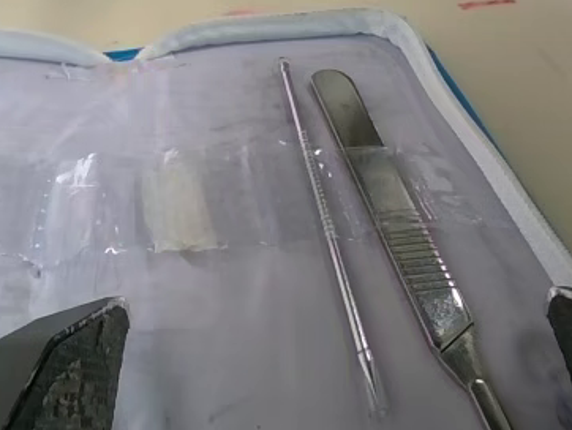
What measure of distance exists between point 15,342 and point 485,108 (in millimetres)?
123

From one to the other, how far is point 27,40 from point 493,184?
0.13 m

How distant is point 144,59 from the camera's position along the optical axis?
0.549 feet

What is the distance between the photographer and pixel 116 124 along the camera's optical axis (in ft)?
0.48

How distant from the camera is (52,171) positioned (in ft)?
0.43

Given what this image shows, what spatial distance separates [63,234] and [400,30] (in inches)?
4.33

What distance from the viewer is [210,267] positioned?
114 mm

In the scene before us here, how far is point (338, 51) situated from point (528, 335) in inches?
3.79

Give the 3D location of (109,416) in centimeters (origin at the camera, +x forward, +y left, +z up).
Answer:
(8.6, 2.5, -2.9)

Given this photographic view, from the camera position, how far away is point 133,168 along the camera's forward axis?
0.440 feet

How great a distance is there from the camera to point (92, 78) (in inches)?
6.26

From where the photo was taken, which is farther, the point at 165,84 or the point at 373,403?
the point at 165,84

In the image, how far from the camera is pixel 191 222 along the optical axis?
122mm

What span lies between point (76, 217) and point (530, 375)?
0.09 metres

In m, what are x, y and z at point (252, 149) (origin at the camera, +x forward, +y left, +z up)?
(0.138, 0.008, 0.014)

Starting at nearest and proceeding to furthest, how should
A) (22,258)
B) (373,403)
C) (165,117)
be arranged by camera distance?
1. (373,403)
2. (22,258)
3. (165,117)

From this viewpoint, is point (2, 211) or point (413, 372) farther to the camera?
point (2, 211)

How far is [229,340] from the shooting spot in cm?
10.3

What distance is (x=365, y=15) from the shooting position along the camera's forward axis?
18.1 centimetres

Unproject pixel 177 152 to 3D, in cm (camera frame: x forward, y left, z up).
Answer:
(13.8, 2.4, 1.4)

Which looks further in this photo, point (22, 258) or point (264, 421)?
point (22, 258)

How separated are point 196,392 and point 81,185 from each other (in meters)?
0.06

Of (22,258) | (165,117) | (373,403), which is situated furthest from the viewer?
(165,117)
